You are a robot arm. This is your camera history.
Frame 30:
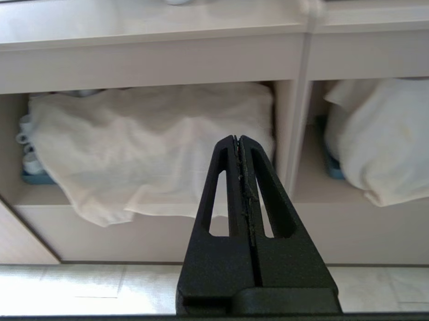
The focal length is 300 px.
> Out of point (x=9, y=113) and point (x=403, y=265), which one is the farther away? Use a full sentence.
Depth comparison of point (x=9, y=113) and point (x=403, y=265): the farther is point (x=403, y=265).
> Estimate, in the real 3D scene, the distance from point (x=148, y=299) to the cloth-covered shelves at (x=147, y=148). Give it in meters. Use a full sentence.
Measured point to point, point (x=148, y=299) and the cloth-covered shelves at (x=147, y=148) are 0.601m apart.
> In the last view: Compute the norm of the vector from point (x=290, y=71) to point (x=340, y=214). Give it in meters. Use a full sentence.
The distance separating point (x=290, y=71) and point (x=340, y=214) is roughly 0.499m.
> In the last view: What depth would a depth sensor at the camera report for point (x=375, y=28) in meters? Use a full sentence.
The distance from the camera to point (x=375, y=28) is 0.482m.
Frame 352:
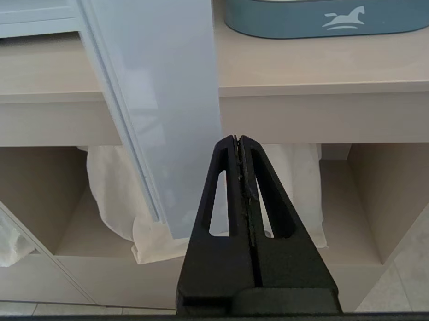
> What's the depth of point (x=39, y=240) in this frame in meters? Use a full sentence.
The z-distance from the camera to point (x=39, y=240) is 0.725m.
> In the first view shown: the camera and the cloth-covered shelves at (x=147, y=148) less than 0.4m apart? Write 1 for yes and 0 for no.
0
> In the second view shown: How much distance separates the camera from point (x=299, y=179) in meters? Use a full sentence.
From the lens, point (x=299, y=179) is about 0.641m away.
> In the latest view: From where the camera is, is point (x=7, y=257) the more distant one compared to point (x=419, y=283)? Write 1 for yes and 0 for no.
0
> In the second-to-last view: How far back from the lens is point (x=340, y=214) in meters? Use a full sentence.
The distance from the camera to point (x=340, y=214) is 0.865m.
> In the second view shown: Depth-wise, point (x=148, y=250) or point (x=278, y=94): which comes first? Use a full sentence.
For point (x=148, y=250) versus point (x=278, y=94), closer to the camera is point (x=278, y=94).
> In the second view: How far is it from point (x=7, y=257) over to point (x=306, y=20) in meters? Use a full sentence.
From point (x=7, y=257) to point (x=306, y=20) it is 0.893m.
